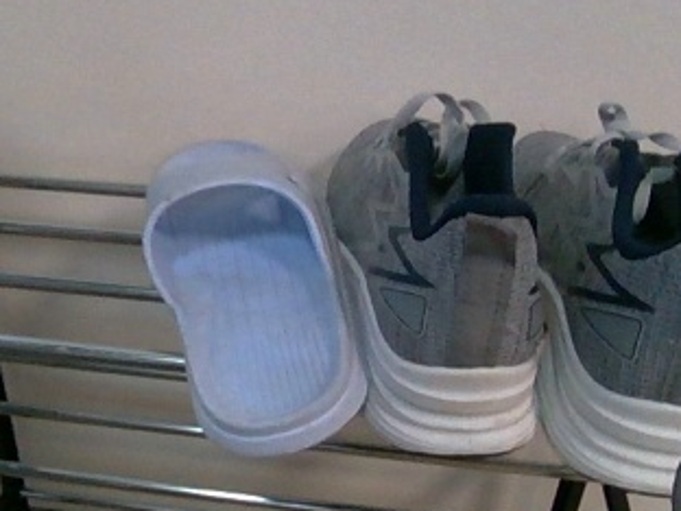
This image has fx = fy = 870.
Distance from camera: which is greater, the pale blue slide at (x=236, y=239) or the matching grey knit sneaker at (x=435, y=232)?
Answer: pale blue slide
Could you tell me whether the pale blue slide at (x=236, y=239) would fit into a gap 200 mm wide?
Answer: Yes
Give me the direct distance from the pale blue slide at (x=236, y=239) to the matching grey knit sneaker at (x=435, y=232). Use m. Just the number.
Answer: 0.169
